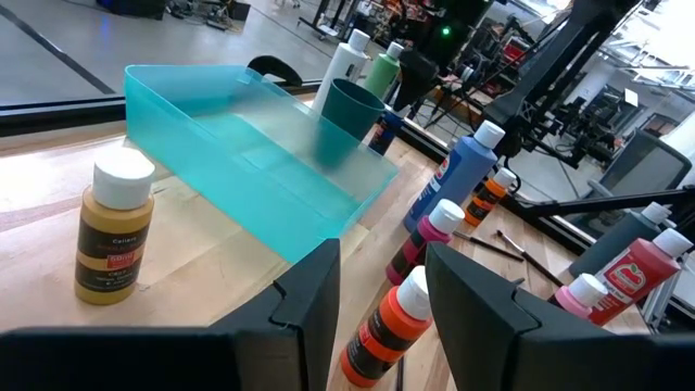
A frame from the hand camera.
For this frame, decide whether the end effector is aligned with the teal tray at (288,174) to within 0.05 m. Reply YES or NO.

NO

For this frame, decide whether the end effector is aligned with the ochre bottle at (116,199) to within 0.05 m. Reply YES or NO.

NO

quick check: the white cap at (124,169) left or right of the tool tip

left

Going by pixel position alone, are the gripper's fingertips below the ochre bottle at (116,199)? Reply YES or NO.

YES.

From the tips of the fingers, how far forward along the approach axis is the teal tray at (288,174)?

About 34.4 cm, forward only.

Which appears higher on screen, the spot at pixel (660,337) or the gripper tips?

In the 2D image, the gripper tips appear higher than the spot at pixel (660,337).

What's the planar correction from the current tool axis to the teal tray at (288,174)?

It's 9.2 cm to the left and 7.1 cm down in the gripper's frame.

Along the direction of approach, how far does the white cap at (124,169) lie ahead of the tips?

Roughly 8.2 cm ahead of the tips.

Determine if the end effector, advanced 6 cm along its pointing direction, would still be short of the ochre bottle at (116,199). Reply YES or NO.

YES

